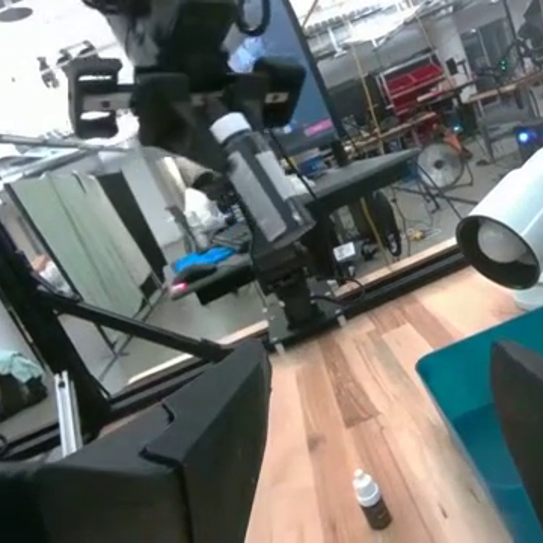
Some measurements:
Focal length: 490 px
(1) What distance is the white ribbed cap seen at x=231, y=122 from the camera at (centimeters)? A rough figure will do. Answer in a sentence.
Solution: The z-distance from the camera to the white ribbed cap seen at x=231, y=122 is 34 centimetres.
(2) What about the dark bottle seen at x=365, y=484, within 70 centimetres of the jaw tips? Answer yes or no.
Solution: Yes
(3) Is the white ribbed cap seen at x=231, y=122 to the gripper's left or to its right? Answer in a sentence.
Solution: The lateral correction needed for the white ribbed cap seen at x=231, y=122 is to the left.
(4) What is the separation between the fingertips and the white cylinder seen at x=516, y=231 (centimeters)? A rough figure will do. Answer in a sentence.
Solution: Right now, the white cylinder seen at x=516, y=231 is 44 centimetres from the gripper tips.
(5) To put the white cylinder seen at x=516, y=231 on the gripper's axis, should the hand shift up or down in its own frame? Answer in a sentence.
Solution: To aim directly at the white cylinder seen at x=516, y=231, the end effector must shift, in its own frame, down.
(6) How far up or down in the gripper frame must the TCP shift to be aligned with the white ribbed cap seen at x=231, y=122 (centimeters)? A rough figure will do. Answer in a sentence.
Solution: The gripper's vertical error to the white ribbed cap seen at x=231, y=122, expressed in its own frame, is 3 centimetres up.
